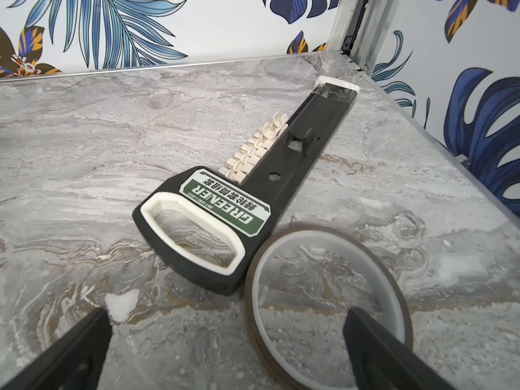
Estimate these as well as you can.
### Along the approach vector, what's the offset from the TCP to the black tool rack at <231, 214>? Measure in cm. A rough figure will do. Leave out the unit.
9

